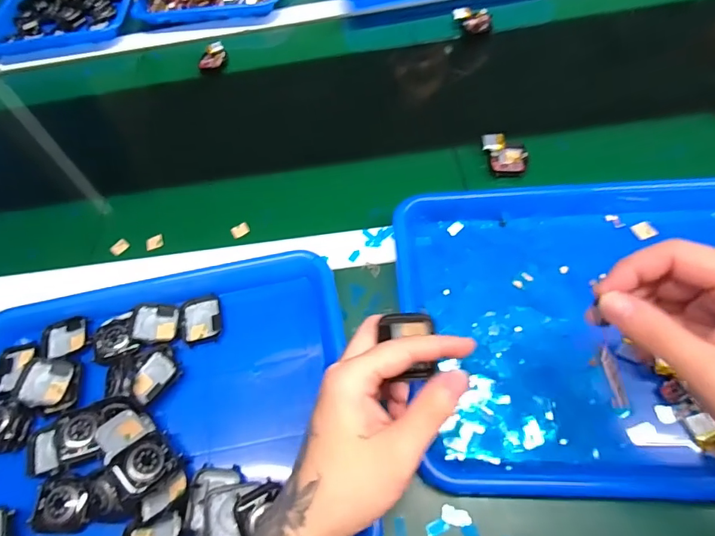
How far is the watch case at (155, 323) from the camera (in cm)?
41.3
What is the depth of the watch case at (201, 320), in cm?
41.3
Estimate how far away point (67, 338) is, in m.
0.412
